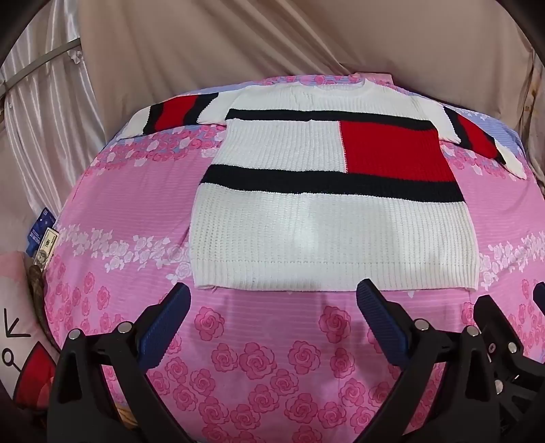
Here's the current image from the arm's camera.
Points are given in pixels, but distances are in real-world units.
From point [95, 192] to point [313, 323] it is 45cm.
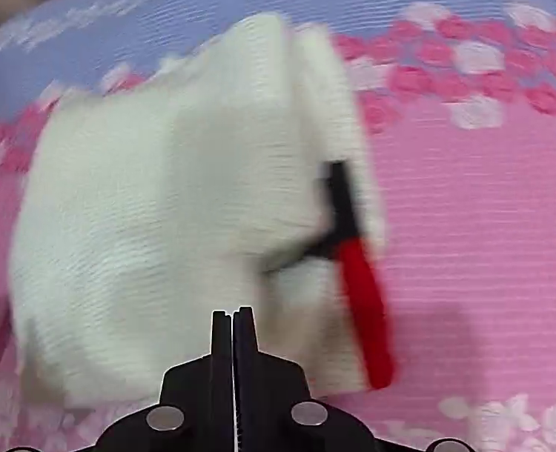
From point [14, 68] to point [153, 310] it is 49cm.
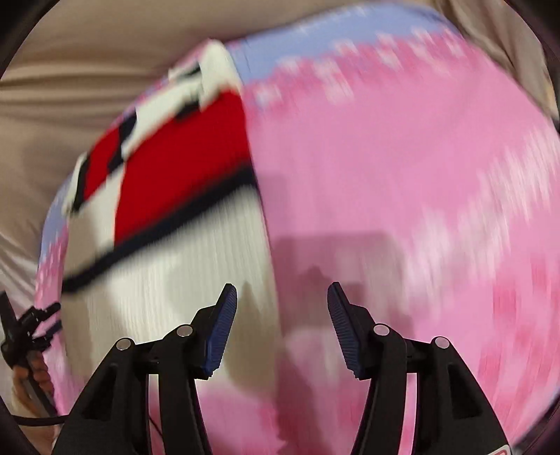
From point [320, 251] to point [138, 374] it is 14cm.
